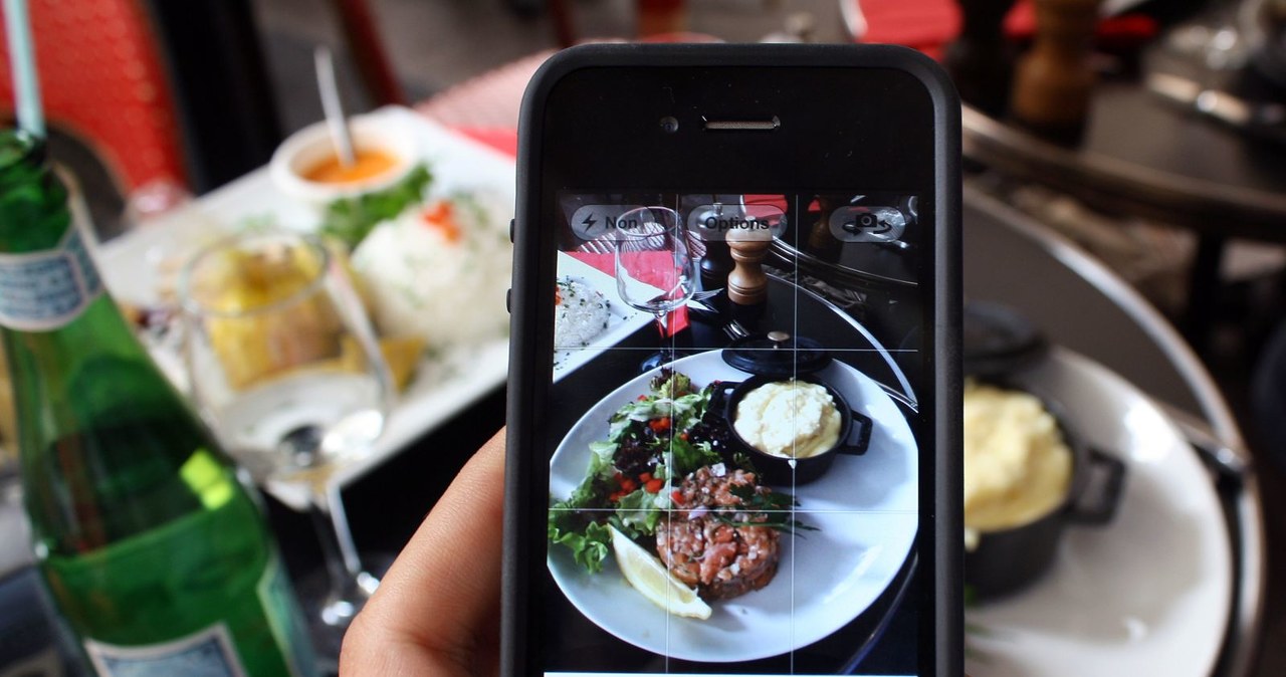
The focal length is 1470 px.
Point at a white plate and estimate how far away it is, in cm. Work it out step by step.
Position in the image: (264, 199)
Opposite edges: (101, 245), (503, 311)
Apparent size = sqrt((503 - 101)^2 + (311 - 245)^2) = 407 px
Physical size: about 21.1 cm
Distance from the camera = focal length * physical size / apparent size = 1470 * 21.1 / 407 = 76.2 cm
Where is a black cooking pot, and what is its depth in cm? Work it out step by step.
Position in the image: (1089, 466)
Opposite edges: (1010, 309), (1043, 572)
Apparent size = sqrt((1043 - 1010)^2 + (572 - 309)^2) = 265 px
Physical size: about 10.2 cm
Distance from the camera = focal length * physical size / apparent size = 1470 * 10.2 / 265 = 56.6 cm
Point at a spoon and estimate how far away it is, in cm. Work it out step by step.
Position in the image: (334, 106)
Opposite edges: (317, 46), (349, 166)
Apparent size = sqrt((349 - 317)^2 + (166 - 46)^2) = 124 px
Physical size: about 6.7 cm
Distance from the camera = focal length * physical size / apparent size = 1470 * 6.7 / 124 = 79.4 cm
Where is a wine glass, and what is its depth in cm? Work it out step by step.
Position in the image: (290, 386)
Opposite edges: (248, 235), (338, 652)
Apparent size = sqrt((338 - 248)^2 + (652 - 235)^2) = 427 px
Physical size: about 16.0 cm
Distance from the camera = focal length * physical size / apparent size = 1470 * 16.0 / 427 = 55.1 cm
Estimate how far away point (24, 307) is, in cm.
47.5
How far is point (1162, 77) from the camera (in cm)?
90.1
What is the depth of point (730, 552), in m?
0.41
